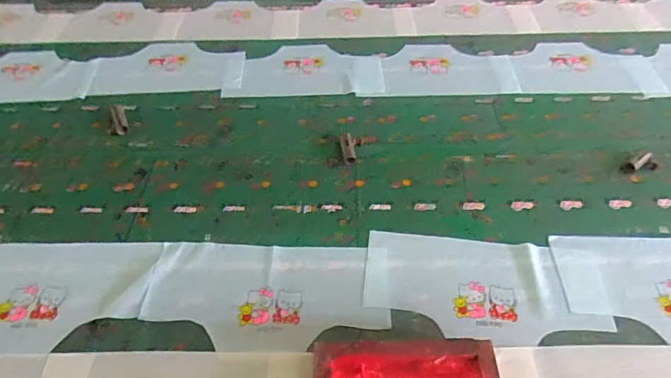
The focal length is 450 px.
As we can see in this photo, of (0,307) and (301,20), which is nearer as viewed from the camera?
(0,307)

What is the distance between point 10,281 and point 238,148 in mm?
394

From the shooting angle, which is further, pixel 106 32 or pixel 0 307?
pixel 106 32

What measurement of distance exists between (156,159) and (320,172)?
0.296m

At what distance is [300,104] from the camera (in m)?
0.888

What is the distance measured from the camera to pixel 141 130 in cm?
84.0

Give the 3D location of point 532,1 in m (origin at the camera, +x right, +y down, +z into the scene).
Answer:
(0.499, -0.476, 1.135)

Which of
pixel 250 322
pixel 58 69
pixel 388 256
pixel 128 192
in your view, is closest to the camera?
pixel 250 322

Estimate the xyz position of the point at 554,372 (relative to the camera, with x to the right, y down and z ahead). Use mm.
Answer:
(266, 223, 544)

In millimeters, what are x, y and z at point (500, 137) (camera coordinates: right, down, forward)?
(302, -94, 819)

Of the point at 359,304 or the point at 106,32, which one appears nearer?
the point at 359,304

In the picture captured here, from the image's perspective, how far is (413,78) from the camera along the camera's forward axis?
36.61 inches

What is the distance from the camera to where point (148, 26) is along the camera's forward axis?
1.068 m

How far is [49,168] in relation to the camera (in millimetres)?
786

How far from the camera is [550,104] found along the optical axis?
87.6 centimetres

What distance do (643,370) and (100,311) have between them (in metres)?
0.696

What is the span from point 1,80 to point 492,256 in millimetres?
1064

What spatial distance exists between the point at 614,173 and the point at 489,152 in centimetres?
20.5

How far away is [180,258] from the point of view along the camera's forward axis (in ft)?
2.159

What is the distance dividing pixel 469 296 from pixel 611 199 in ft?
1.021

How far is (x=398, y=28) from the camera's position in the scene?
3.515ft

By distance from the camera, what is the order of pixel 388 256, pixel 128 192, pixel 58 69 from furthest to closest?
pixel 58 69
pixel 128 192
pixel 388 256

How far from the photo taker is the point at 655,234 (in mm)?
671
